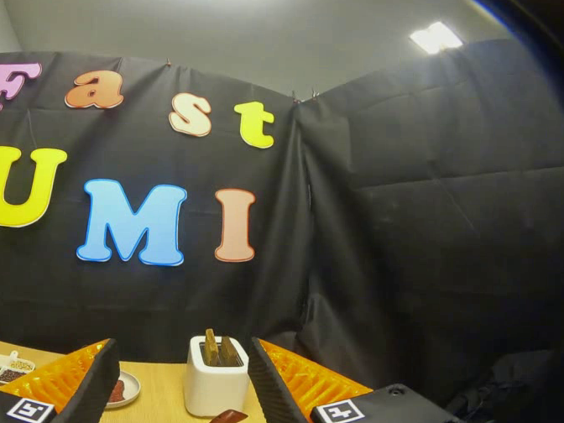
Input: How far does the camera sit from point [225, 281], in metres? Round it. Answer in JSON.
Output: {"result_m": 0.95}
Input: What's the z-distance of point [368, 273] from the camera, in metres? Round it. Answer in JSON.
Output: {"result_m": 0.98}
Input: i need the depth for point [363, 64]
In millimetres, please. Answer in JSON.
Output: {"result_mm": 1610}
